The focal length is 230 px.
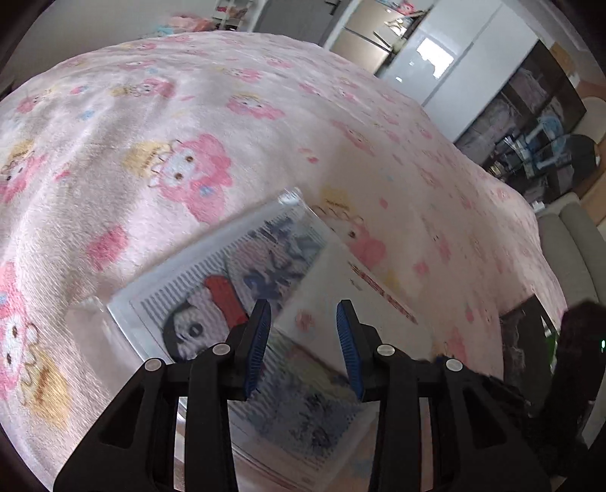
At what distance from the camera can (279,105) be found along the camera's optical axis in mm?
300

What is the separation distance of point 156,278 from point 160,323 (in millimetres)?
26

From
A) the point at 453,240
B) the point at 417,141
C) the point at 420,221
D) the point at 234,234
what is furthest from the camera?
the point at 417,141

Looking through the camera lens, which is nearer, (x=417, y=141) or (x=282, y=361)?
(x=282, y=361)

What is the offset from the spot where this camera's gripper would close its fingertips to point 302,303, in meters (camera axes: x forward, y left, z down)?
(0.015, -0.001, 0.001)

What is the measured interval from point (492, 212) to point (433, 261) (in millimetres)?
787

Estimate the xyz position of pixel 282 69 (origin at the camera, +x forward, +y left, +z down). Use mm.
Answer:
(438, 46, -426)

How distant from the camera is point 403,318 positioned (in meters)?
0.180

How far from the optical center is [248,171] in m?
0.194

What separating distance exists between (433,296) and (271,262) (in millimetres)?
193

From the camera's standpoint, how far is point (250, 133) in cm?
22.4

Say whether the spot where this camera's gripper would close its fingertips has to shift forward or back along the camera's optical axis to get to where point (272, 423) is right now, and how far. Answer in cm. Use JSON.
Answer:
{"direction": "back", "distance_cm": 3.3}

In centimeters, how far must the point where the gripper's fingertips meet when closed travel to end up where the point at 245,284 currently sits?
3.5

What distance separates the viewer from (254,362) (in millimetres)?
78

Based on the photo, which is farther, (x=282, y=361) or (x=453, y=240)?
(x=453, y=240)

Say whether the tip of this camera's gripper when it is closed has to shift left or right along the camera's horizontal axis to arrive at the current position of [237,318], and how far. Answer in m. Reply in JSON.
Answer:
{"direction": "left", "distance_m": 0.035}

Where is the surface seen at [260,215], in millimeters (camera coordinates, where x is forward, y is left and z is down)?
(170, 31, -23)

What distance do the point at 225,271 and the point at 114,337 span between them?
0.078 metres

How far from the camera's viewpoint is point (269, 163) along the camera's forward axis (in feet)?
0.698

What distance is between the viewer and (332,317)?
0.150m

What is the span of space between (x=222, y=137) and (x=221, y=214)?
9.5 cm

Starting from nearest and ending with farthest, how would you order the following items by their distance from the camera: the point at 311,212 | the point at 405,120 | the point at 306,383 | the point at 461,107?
1. the point at 306,383
2. the point at 311,212
3. the point at 405,120
4. the point at 461,107

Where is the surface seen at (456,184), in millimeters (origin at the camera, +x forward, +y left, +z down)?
(550, -450, -179)

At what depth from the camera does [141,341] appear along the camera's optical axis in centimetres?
8.9

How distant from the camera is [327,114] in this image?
349mm

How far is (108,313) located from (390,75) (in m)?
2.047

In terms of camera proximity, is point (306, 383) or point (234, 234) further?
point (234, 234)
